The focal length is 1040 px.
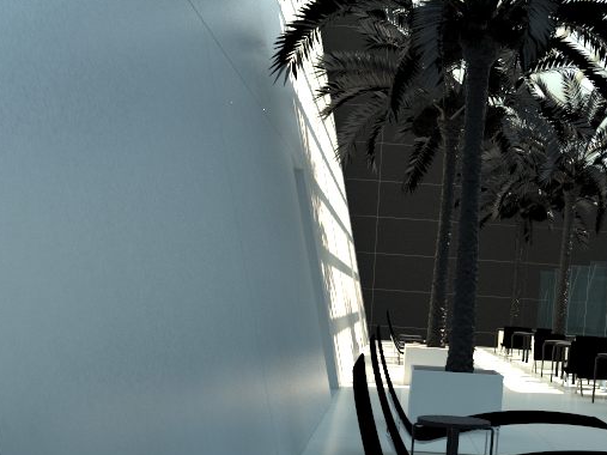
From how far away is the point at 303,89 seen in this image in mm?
19819

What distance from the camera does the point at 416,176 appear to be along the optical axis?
19.5 meters

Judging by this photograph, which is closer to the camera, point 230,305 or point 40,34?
point 40,34

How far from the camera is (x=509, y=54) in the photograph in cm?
1348

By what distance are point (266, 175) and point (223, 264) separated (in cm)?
374

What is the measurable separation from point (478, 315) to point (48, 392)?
33.8 m

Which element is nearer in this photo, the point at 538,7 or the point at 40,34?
the point at 40,34

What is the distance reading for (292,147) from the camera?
47.4 feet

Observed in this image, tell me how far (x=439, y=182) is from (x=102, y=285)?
3320 centimetres

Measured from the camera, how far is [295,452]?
28.1ft

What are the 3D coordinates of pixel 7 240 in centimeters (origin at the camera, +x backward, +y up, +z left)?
(-294, -4, 79)

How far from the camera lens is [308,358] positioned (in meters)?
11.3

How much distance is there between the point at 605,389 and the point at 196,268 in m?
14.2

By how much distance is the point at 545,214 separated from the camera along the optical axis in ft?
107

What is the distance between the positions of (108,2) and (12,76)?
62.6 inches

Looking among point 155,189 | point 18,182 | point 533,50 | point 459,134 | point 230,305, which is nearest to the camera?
point 18,182

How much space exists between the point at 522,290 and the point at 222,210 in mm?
30176

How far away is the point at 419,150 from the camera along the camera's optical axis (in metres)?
19.4

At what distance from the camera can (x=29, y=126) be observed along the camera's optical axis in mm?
3342

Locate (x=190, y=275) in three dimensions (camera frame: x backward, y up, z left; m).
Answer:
(-5.46, -0.25, 0.57)

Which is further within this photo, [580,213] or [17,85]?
[580,213]

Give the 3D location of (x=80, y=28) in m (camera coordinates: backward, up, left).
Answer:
(-4.23, 0.72, 0.83)

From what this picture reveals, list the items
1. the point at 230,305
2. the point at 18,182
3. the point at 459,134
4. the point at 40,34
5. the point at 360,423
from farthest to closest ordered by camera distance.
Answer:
1. the point at 459,134
2. the point at 230,305
3. the point at 40,34
4. the point at 360,423
5. the point at 18,182
